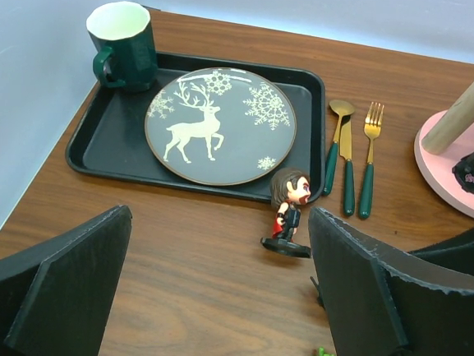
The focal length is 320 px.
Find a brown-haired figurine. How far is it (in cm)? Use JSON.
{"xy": [291, 182], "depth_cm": 35.9}
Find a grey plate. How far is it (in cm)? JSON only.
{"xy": [219, 126], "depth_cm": 46.8}
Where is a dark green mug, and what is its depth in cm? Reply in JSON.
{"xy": [119, 26], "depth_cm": 42.3}
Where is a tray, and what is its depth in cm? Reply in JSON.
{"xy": [108, 146], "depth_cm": 45.2}
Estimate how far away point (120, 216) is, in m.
0.134
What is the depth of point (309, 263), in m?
0.373
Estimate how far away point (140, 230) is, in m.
0.388
